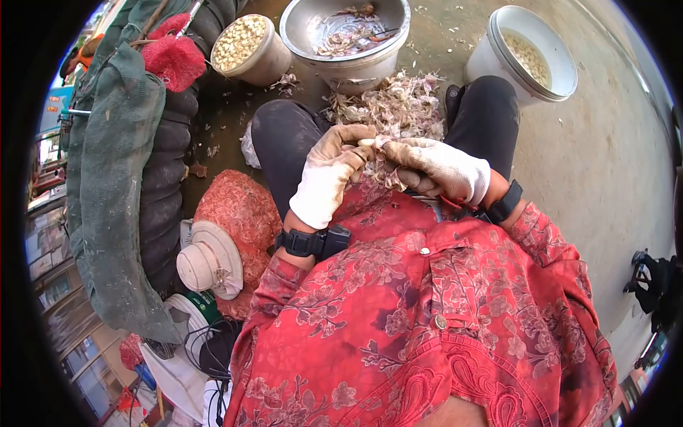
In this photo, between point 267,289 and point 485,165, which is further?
point 267,289

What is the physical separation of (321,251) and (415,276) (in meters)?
0.16

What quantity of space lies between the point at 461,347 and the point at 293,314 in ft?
0.54

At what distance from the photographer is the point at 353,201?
1.268 ft

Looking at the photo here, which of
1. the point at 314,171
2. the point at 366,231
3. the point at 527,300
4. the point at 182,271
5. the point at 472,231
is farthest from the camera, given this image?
the point at 182,271

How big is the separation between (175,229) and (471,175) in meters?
1.06

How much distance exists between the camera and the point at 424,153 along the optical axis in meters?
0.24

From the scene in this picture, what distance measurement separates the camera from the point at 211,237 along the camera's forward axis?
24.52 inches

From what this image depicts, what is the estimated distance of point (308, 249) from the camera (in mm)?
299

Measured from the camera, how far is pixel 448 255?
7.53 inches

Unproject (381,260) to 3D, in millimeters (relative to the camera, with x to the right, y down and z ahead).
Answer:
(23, 43, 215)

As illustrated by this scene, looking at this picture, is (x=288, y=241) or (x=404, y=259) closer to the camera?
(x=404, y=259)

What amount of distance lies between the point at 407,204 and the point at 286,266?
0.20 metres

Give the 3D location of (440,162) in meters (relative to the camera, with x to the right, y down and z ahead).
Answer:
(0.096, -0.064, 0.239)

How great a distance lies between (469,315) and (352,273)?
12.4cm

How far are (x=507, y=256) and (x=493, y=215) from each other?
0.07m

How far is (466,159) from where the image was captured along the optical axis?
0.777 feet

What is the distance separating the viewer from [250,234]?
2.287ft

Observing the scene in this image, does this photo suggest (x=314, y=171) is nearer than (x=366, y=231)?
Yes

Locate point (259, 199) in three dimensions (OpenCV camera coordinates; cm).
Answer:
(-35.3, -6.2, 72.3)

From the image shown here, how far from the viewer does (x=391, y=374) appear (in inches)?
5.26

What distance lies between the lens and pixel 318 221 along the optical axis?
29.6 centimetres

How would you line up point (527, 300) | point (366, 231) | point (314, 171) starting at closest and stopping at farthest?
1. point (527, 300)
2. point (314, 171)
3. point (366, 231)
